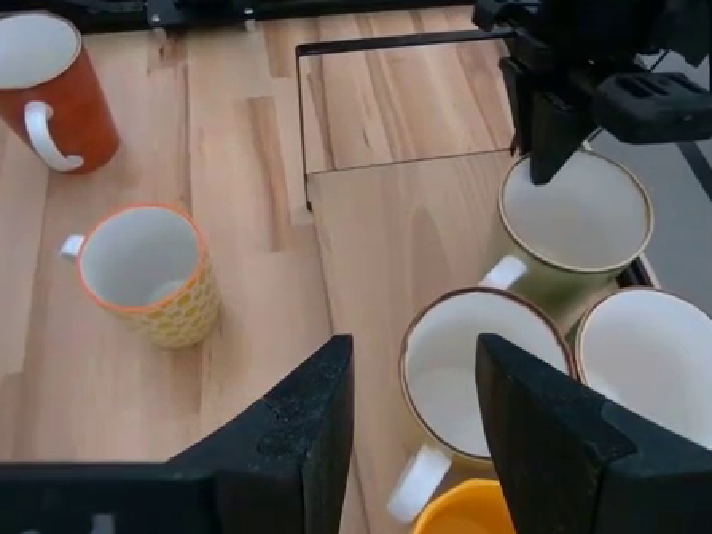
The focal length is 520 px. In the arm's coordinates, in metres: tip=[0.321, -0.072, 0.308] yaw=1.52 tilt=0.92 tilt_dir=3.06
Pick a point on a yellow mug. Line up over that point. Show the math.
Yellow mug: pixel (443, 367)
Spot straight below the gripper: (368, 511)
Offset right in the picture ≈ 0.034 m
Offset up in the picture ≈ 0.058 m
Picture right, in the arm's axes = (cos(yaw), sin(yaw)) = (cos(1.52), sin(1.52)) = (0.051, 0.999)
Picture up, in the arm's axes = (-sin(yaw), cos(yaw)) = (-0.999, 0.051)
Move = offset right × picture right + offset up × picture up = 0.034 × (0.051, 0.999) + 0.058 × (-0.999, 0.051) = (-0.056, 0.037) m
Target = tip + move = (0.321, -0.072) + (-0.056, 0.037) = (0.265, -0.035) m
Distance to move = √((-0.056)² + 0.037²) = 0.067 m
Lined up already (within 0.02 m)? 0.067 ≥ 0.02, so no
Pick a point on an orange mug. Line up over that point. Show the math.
Orange mug: pixel (480, 520)
Spot straight below the gripper: (368, 511)
Offset right in the picture ≈ 0.068 m
Offset up in the picture ≈ -0.008 m
Picture right, in the arm's axes = (cos(yaw), sin(yaw)) = (cos(1.52), sin(1.52)) = (0.051, 0.999)
Picture up, in the arm's axes = (-sin(yaw), cos(yaw)) = (-0.999, 0.051)
Move = offset right × picture right + offset up × picture up = 0.068 × (0.051, 0.999) + (-0.008) × (-0.999, 0.051) = (0.011, 0.068) m
Target = tip + move = (0.321, -0.072) + (0.011, 0.068) = (0.332, -0.004) m
Distance to move = √(0.011² + 0.068²) = 0.069 m
Lined up already (within 0.02 m)? 0.069 ≥ 0.02, so no
